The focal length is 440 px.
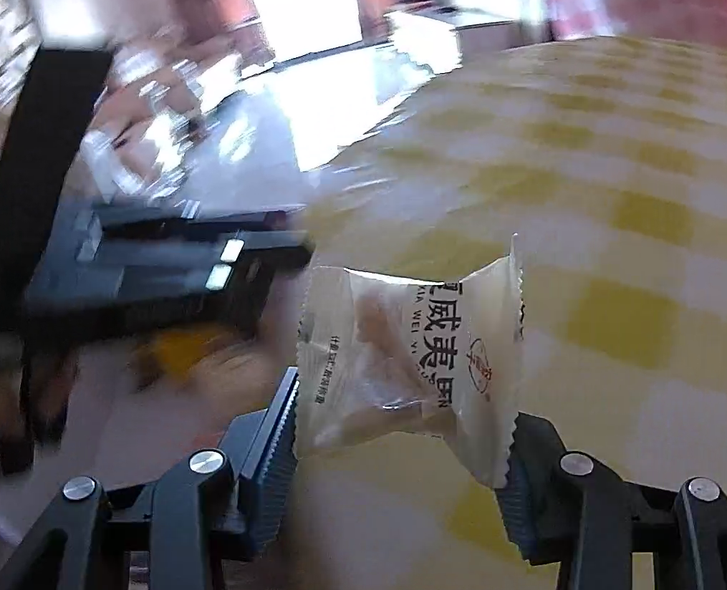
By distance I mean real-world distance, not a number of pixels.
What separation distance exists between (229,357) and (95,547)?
1.098 feet

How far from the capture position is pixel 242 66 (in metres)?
4.457

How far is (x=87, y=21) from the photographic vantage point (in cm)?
287.5

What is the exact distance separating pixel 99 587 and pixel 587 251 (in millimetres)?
285

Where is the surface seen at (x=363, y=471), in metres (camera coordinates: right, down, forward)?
(-0.001, 0.077, 0.182)

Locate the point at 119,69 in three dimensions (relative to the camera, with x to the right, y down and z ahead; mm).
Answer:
(-1998, -1761, 2798)

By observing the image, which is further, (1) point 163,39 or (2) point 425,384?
(1) point 163,39

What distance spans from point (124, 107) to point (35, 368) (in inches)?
109.53

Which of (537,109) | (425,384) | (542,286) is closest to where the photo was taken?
(425,384)

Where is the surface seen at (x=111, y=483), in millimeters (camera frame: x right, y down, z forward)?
(-228, 172, 324)

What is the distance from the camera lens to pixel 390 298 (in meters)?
0.104

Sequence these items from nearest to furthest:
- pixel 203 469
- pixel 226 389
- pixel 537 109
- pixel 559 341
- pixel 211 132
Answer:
pixel 203 469 < pixel 559 341 < pixel 226 389 < pixel 537 109 < pixel 211 132

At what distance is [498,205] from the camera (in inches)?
12.21

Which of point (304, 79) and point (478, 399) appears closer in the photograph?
point (478, 399)

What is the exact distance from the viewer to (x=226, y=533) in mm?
66

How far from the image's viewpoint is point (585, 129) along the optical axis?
385 mm

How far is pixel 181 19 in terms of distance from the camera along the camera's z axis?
4052 mm

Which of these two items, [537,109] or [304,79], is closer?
[537,109]

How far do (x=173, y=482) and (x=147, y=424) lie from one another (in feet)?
1.160

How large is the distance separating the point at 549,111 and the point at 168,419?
1.668ft

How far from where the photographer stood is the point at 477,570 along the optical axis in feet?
0.453

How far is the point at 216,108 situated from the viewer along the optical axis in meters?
3.742

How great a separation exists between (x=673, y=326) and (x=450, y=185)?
8.19 inches
